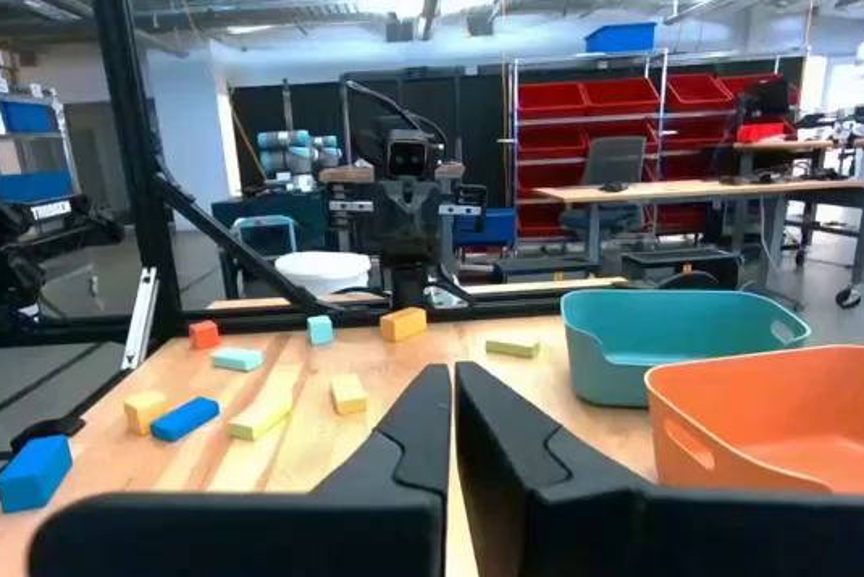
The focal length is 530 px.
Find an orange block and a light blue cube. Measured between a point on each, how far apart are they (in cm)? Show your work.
Orange block: at (404, 322), depth ≈ 70.9 cm
Light blue cube: at (231, 357), depth ≈ 64.5 cm
Difference in the image plane ≈ 21.7 cm
Depth difference = 70.9 − 64.5 = 6.4 cm
Total distance = √(difference in the image plane² + depth difference²) = √(21.7² + 6.4²) = 22.6 cm
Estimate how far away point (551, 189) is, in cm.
368.9
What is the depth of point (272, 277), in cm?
75.1
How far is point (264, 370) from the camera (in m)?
0.636
